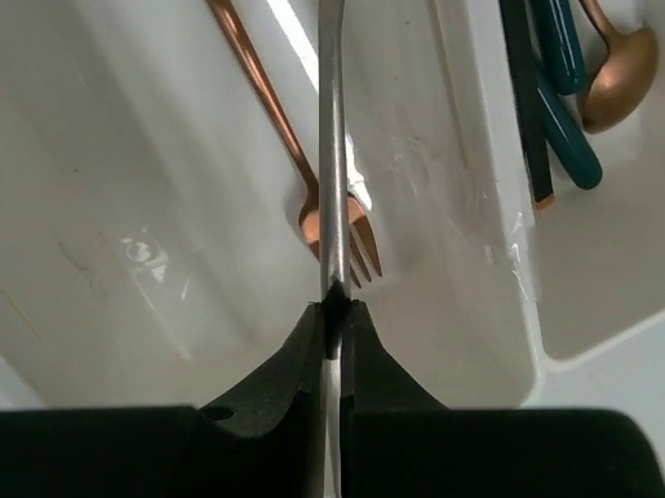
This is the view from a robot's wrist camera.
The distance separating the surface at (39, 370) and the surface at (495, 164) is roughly 13 cm.
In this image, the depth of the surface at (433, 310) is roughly 23 cm.
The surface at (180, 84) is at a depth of 19 cm.
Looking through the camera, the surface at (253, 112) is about 20 cm away.
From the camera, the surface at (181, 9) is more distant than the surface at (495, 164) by 5 cm.
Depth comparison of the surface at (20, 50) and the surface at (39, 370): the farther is the surface at (20, 50).
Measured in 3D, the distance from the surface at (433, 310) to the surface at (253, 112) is 11 cm.
